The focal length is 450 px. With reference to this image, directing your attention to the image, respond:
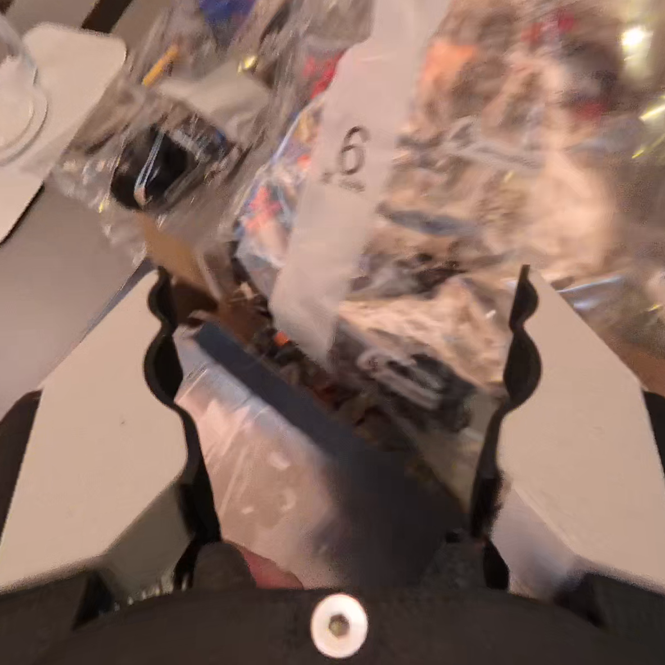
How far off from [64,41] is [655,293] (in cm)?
54.5

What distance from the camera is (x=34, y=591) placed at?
0.193ft

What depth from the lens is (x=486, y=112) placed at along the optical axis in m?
0.16

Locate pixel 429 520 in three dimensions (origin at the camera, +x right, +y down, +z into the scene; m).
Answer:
(0.033, 0.064, 0.157)

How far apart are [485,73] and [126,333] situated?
150 mm

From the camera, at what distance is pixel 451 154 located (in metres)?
0.17

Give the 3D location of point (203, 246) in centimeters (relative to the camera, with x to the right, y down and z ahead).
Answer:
(-8.9, -6.1, 31.4)

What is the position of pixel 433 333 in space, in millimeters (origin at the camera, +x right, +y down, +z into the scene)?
(39, 0, 172)

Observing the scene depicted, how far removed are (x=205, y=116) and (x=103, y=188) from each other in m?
0.09

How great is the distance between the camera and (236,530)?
180 millimetres

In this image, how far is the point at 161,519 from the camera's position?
0.225ft

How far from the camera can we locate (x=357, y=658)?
1.92 inches

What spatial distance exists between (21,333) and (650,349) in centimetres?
40.7

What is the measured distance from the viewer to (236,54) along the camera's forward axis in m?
0.30

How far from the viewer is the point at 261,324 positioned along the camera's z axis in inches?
10.75

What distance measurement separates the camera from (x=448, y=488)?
20.2cm
